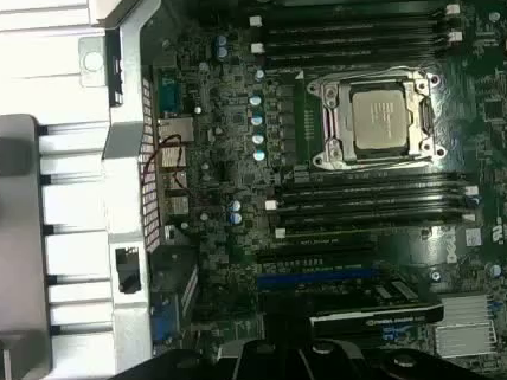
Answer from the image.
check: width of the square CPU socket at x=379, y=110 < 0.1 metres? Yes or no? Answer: Yes.
